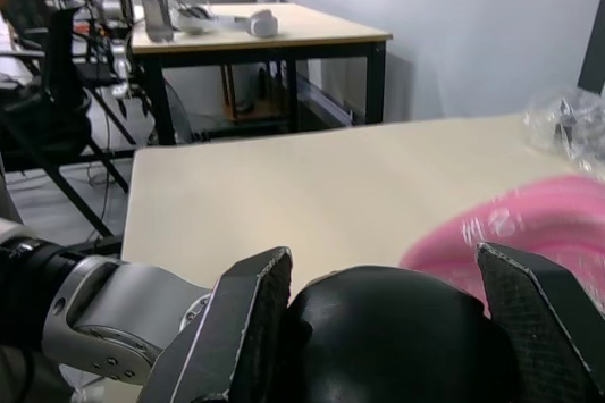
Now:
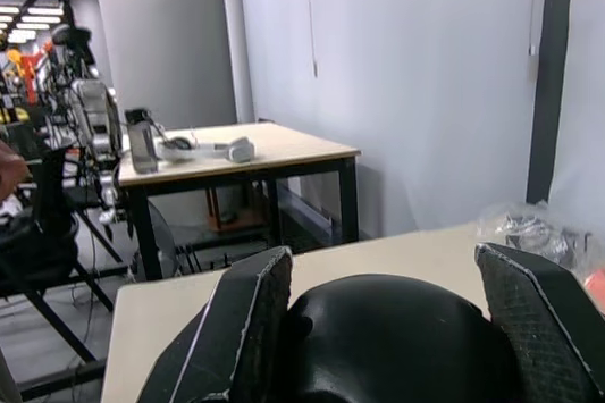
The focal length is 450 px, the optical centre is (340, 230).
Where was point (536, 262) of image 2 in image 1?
on the gripper
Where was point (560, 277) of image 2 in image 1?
on the gripper
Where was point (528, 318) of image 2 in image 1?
on the gripper
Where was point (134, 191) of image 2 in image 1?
[149, 64]
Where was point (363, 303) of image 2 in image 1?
on the gripper
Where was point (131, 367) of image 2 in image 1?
[152, 226]
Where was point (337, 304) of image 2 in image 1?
on the gripper
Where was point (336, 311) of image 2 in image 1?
on the gripper
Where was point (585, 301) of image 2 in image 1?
on the gripper
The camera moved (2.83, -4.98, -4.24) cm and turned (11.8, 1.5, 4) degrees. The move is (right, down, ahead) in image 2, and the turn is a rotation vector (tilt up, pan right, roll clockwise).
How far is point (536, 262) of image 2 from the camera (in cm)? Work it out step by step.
In image 1: it moves with the camera, so can't triangulate
Depth by eye: about 8.0 cm
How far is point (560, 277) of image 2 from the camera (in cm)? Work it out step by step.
In image 1: it moves with the camera, so can't triangulate
Depth by eye: about 7.4 cm
